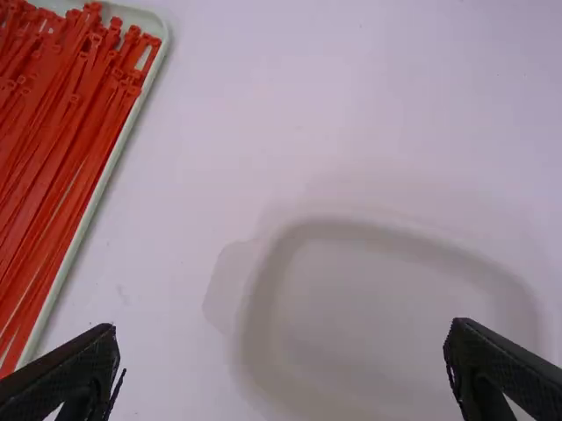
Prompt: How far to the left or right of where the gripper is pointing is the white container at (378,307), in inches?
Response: In the left-right direction, the white container at (378,307) is displaced from the claw by 2.7 in right.

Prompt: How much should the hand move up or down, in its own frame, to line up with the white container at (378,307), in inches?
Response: The up/down offset of the white container at (378,307) from the tool axis, in the gripper's frame, is 3.9 in down.

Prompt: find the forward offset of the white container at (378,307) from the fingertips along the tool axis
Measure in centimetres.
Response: The axial distance from the jaws to the white container at (378,307) is 12.8 cm.

